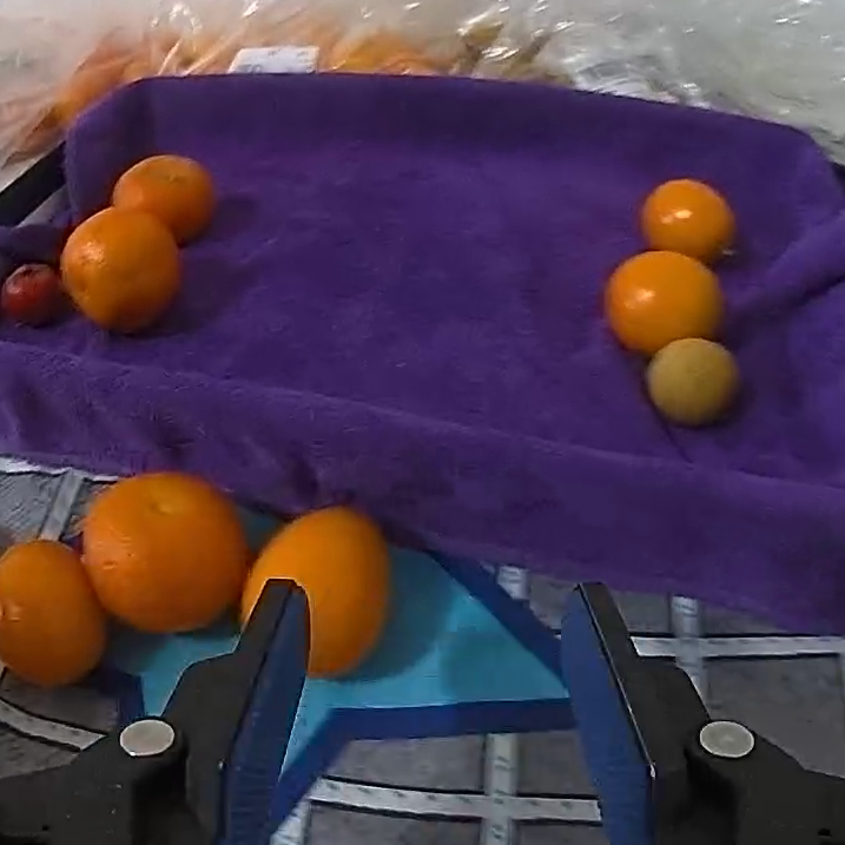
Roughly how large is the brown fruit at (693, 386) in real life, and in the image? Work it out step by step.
True size: about 2.4 cm
Edge pixels: (684, 338), (700, 425)
Apparent size = sqrt((700 - 684)^2 + (425 - 338)^2) = 88 px
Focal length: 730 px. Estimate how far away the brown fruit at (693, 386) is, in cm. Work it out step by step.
Distance = focal length * true size / apparent size = 730 * 2.4 / 88 = 19.9 cm
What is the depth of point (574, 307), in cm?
23.1
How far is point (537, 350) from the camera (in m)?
0.216
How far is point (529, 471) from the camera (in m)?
0.152
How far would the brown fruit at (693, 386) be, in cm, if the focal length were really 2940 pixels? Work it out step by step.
Distance = focal length * true size / apparent size = 2940 * 2.4 / 88 = 80.2 cm
